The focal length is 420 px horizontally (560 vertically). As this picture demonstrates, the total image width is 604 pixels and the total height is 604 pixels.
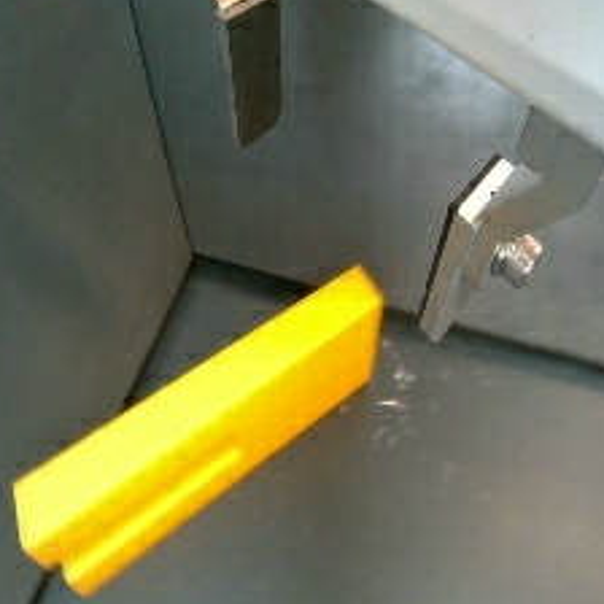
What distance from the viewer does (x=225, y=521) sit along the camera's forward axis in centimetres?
19.5

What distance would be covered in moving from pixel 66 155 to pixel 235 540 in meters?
0.166

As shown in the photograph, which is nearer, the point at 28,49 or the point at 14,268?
the point at 14,268

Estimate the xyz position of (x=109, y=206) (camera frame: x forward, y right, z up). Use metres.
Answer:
(0.227, -0.104, 0.039)

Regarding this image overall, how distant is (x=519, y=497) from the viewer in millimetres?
198

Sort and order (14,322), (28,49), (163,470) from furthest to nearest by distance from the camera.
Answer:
1. (28,49)
2. (14,322)
3. (163,470)

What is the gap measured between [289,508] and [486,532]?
9.0 cm

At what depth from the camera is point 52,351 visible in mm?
194

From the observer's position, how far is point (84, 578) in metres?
0.164

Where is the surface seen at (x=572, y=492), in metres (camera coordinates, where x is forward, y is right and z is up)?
(0.199, 0.130, -0.068)

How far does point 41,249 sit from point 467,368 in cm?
22.2

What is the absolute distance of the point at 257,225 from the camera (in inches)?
9.98

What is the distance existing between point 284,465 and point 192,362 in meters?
0.069

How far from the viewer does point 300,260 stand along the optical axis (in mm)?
249

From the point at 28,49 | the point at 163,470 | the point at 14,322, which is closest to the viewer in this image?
the point at 163,470

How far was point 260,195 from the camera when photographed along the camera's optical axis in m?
0.252

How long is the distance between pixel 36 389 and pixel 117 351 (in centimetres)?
3.9

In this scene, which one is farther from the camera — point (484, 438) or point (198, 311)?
point (198, 311)

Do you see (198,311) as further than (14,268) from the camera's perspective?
Yes

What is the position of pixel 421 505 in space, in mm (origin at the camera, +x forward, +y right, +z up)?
(197, 56, -72)

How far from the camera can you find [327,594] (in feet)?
0.590

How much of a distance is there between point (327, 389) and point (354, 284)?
4.1 cm

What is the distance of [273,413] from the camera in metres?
0.186
